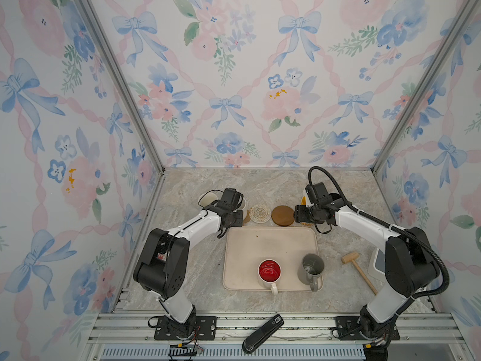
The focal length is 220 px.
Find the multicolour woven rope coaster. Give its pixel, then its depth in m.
(259, 214), 1.037 m
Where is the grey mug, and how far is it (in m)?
(310, 266), 0.874 m
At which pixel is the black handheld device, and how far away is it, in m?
(275, 322), 0.733 m
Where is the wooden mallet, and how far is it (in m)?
(351, 256), 0.901 m
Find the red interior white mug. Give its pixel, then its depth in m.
(269, 270), 0.863 m
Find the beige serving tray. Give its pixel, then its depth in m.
(288, 245), 0.959 m
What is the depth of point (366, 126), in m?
1.07
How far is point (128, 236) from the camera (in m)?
0.97
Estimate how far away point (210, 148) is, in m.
1.17
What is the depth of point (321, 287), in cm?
83.1
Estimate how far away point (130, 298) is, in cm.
82.0
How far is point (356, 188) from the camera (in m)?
1.15
